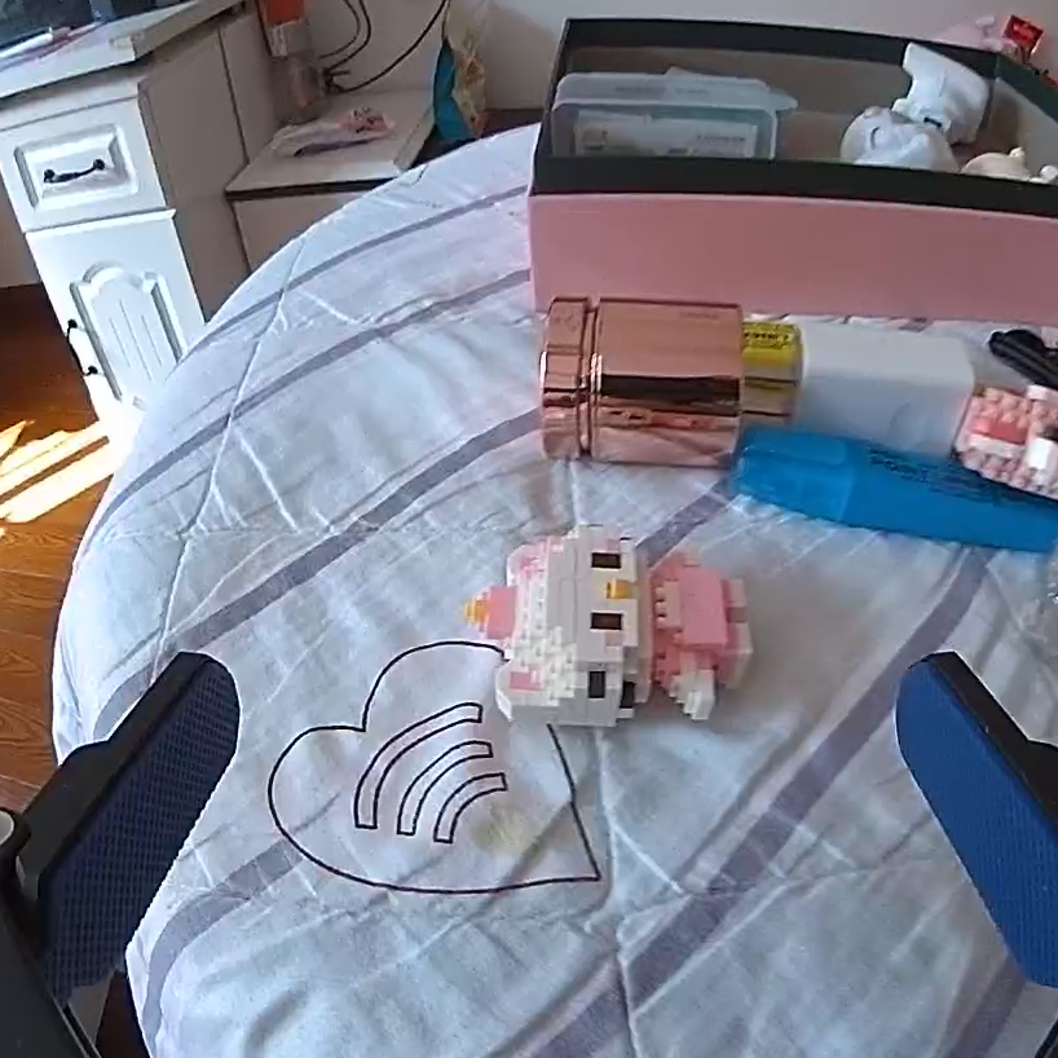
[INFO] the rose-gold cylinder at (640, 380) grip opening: 5.0 cm
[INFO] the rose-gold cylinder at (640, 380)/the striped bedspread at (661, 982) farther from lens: the rose-gold cylinder
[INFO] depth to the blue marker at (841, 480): 19.4 cm
